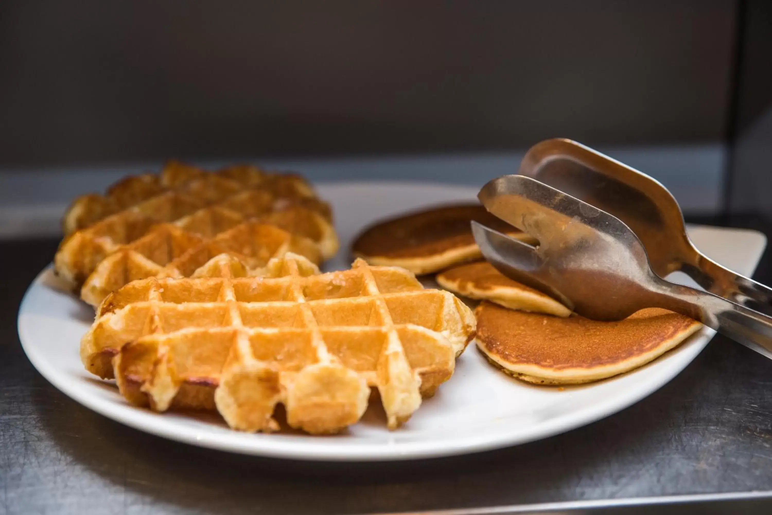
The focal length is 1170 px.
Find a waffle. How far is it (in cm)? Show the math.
Position in the image: (279, 344)
Edges: (81, 344), (470, 337)
Apparent size = sqrt((470 - 81)^2 + (344 - 337)^2) = 389 px
Real size: about 13.2 cm
Depth = focal length * real size / apparent size = 1170 * 13.2 / 389 = 39.7 cm
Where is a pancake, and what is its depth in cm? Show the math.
Position in the image: (575, 344)
Edges: (478, 345), (700, 327)
Apparent size = sqrt((700 - 478)^2 + (345 - 327)^2) = 223 px
Real size: about 7.9 cm
Depth = focal length * real size / apparent size = 1170 * 7.9 / 223 = 41.4 cm
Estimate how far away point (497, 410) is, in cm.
39.3
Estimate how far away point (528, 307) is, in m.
0.444
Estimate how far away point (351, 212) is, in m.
0.579
